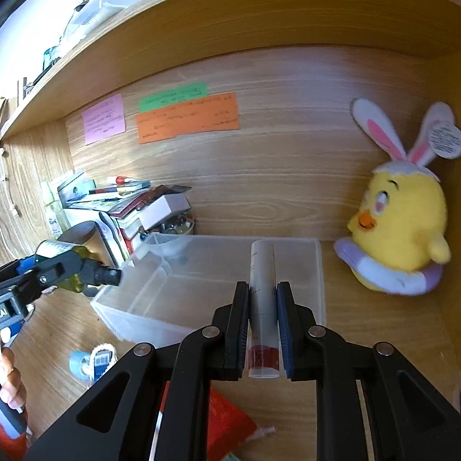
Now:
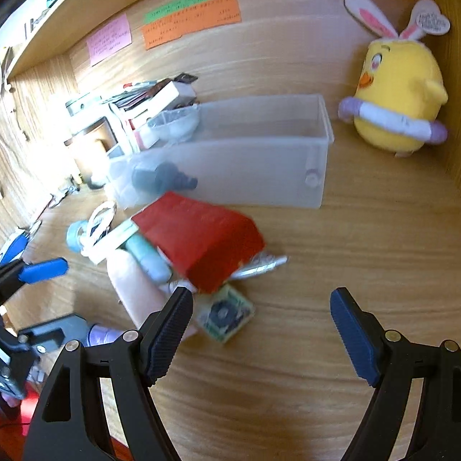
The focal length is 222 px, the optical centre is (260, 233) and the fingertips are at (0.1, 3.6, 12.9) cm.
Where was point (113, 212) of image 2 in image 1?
[114, 355]
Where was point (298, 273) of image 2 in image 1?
[285, 438]
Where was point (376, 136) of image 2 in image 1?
[371, 286]
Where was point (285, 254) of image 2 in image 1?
[274, 424]
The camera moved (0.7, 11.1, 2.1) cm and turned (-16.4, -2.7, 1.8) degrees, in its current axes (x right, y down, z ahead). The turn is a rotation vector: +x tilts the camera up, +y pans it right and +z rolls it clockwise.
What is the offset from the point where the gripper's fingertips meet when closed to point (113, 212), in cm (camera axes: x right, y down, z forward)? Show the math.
Same point in image 1: (114, 355)
Lens distortion: too large to triangulate
Depth by eye ≈ 19.4 cm
Right of the camera ≈ -15.4 cm
Down from the camera ≈ -2.2 cm
From the fingertips = (right, down, depth) − fingertips = (-15.4, -2.2, 19.4) − (0.1, 3.6, 12.9) = (-15.5, -5.8, 6.5) cm
Is that point where the fingertips would close? no
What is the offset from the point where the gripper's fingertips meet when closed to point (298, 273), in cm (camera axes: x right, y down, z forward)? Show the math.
Same point in image 1: (285, 438)
Lens distortion: too large to triangulate
Depth by eye ≈ 16.3 cm
Right of the camera = (x − centre x) × depth ÷ focal length = (298 − 260) × 16.3 ÷ 222 = 2.8 cm
Down from the camera = (y − centre y) × depth ÷ focal length = (273 − 233) × 16.3 ÷ 222 = 2.9 cm
From the fingertips = (right, down, depth) − fingertips = (2.8, 2.9, 16.3) − (0.1, 3.6, 12.9) = (2.7, -0.7, 3.4) cm
Is that point where the fingertips would close? no
